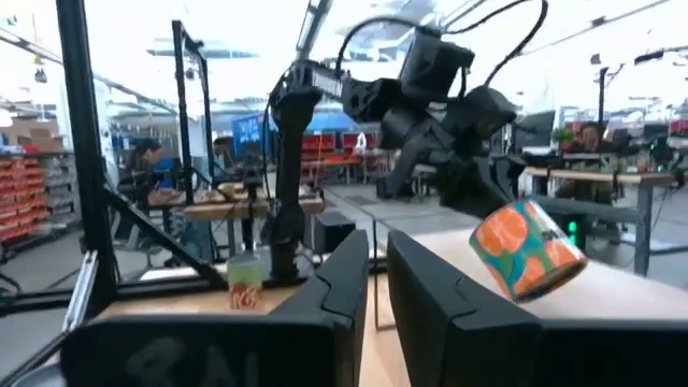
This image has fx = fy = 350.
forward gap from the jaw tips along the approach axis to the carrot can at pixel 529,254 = 12.0 cm
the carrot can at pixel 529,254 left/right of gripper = Right
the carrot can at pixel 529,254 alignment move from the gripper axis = 12.2 cm to the right, 7.3 cm down
